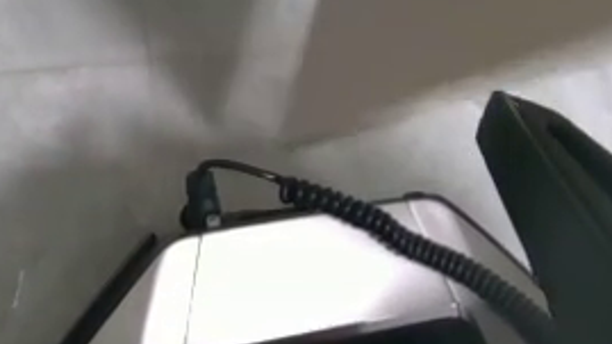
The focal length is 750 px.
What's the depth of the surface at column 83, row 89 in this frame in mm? about 770 millimetres
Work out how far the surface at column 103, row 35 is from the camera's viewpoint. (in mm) about 785 millimetres
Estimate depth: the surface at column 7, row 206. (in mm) about 728 millimetres
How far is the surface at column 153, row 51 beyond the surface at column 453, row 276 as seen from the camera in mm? about 383 millimetres
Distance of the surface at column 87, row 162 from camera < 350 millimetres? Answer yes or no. no
